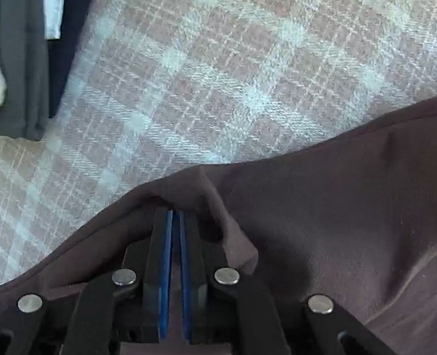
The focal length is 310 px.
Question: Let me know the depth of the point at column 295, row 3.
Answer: 0.137 metres

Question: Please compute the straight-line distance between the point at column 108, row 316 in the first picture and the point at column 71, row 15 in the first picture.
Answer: 0.163 metres

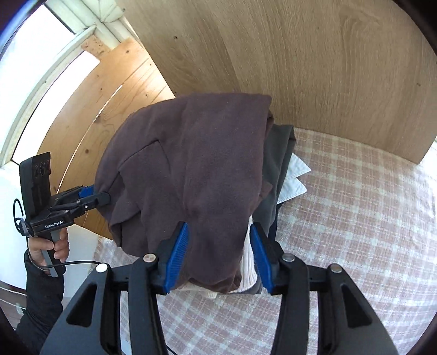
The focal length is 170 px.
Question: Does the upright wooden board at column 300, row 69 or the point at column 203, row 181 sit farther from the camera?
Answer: the upright wooden board at column 300, row 69

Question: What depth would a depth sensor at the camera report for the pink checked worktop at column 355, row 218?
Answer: 0.181 metres

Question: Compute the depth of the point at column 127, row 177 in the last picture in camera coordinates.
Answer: 0.177 metres

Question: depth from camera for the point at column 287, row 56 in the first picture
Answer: 0.144 metres

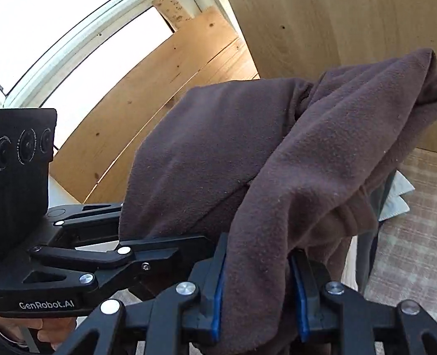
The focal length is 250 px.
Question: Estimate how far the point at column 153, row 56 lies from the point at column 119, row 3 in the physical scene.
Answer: 0.137 metres

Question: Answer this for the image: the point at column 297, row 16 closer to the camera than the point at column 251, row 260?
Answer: no

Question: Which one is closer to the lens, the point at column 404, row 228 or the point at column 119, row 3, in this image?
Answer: the point at column 404, row 228

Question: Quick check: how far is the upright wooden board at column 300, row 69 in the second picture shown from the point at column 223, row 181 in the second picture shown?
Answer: 0.189 metres

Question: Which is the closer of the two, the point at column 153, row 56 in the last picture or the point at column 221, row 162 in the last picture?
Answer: the point at column 221, row 162 in the last picture

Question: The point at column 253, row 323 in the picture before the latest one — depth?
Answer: 0.177 metres

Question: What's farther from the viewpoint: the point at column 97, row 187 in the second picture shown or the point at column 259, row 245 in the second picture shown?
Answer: the point at column 97, row 187 in the second picture shown

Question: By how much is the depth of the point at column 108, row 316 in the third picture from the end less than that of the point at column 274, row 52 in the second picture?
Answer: 0.101 metres

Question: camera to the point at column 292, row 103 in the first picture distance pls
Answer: 0.150 metres

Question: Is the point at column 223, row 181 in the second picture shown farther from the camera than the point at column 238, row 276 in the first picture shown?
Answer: yes

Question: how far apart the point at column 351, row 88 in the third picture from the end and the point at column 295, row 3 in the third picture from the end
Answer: 0.053 metres

